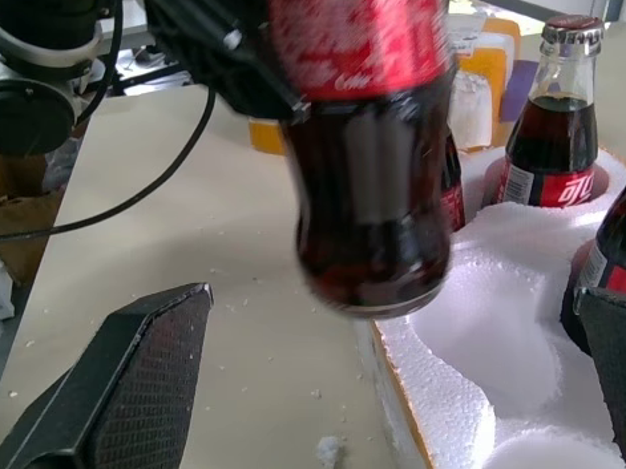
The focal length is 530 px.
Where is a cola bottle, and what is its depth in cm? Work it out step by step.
Pixel: (550, 153)
Edge pixels: (542, 206), (569, 16)
Apparent size = √((569 - 542)² + (206 - 16)²) = 192 px
True size ≈ 9.6 cm
Depth = focal length · true size / apparent size = 530 · 9.6 / 192 = 26.5 cm
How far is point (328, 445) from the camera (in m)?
0.294
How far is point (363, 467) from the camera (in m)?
0.282
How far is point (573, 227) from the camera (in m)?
0.275
